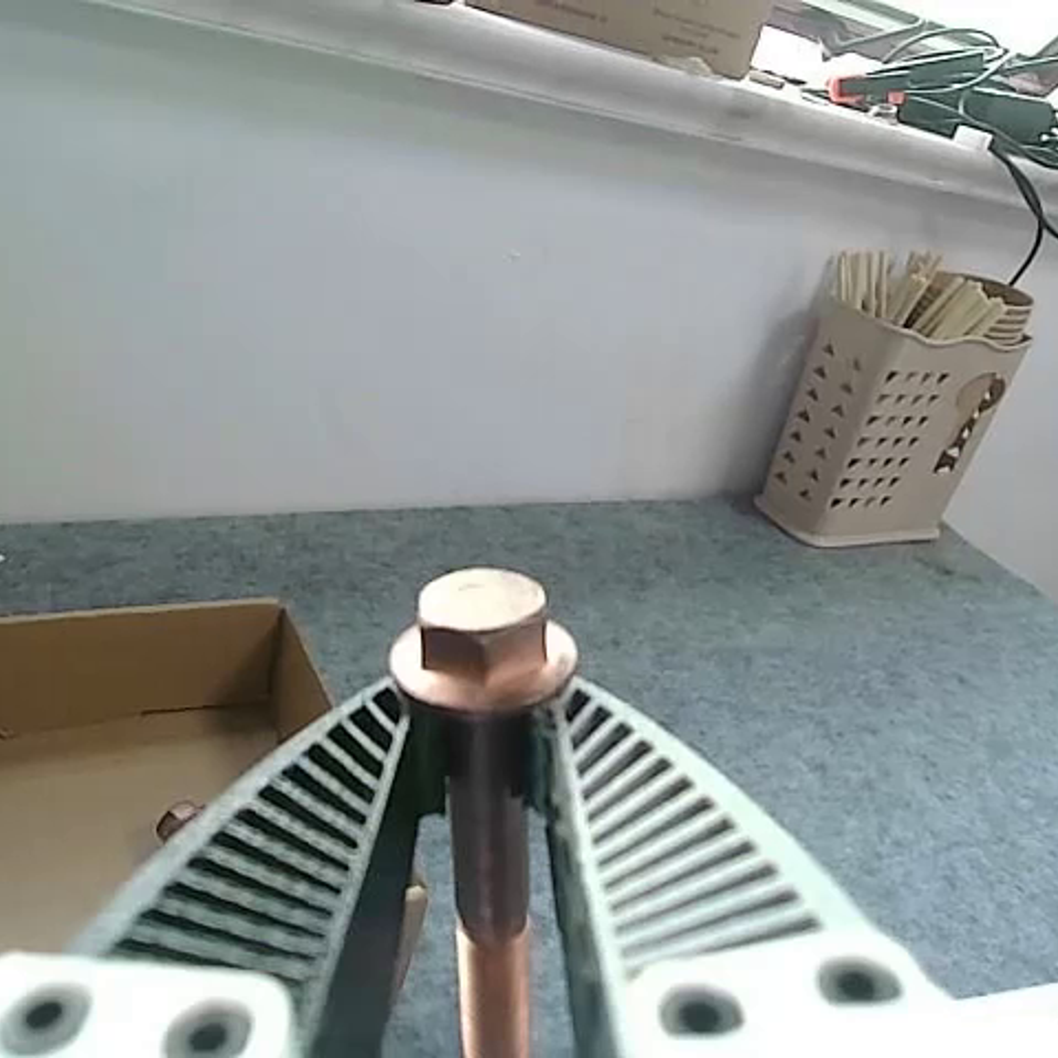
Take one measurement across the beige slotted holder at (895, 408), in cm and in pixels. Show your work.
True size ≈ 13.6 cm
Edges: (793, 397), (971, 458)
Size in the image = √((971 - 793)² + (458 - 397)²) = 188 px
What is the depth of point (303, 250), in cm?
48.0
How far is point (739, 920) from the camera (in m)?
0.088
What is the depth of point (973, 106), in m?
0.660
